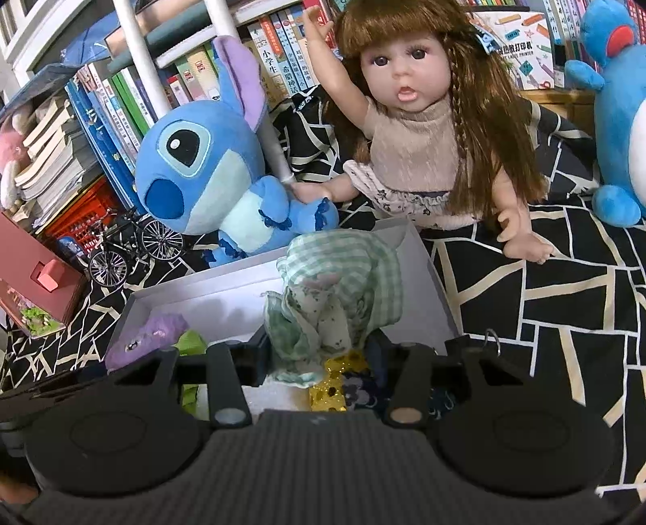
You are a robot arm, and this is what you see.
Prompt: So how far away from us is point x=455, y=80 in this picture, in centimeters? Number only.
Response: 17.6

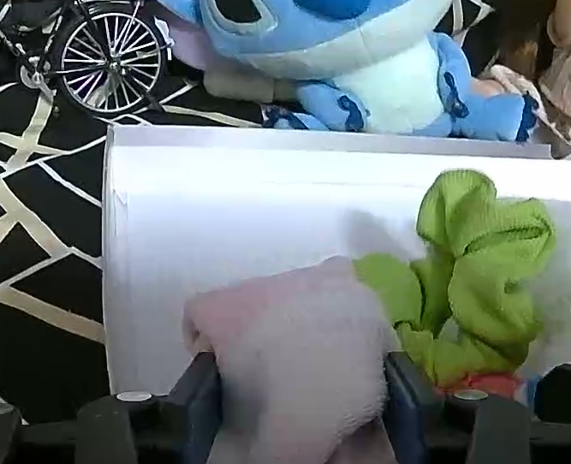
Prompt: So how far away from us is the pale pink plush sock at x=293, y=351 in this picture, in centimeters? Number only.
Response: 13.4

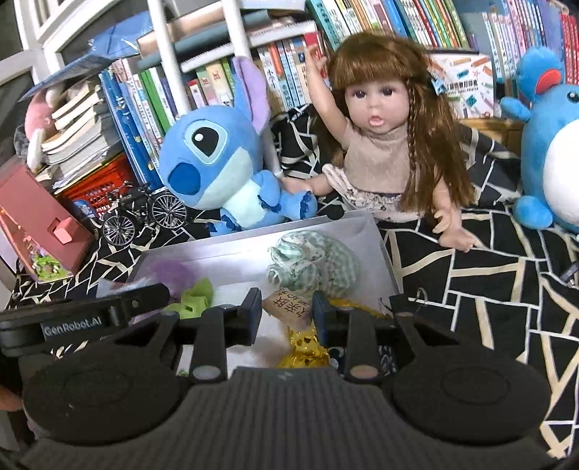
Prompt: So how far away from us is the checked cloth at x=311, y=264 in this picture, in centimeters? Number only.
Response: 19.9

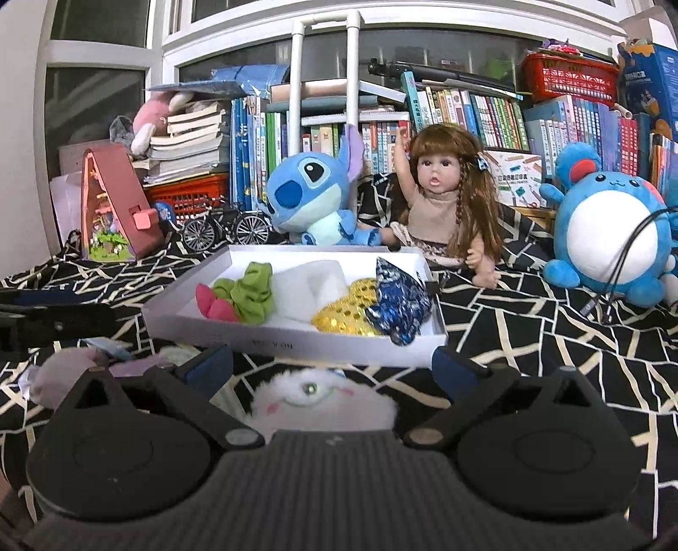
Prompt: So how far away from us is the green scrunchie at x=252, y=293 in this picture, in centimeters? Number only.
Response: 31.1

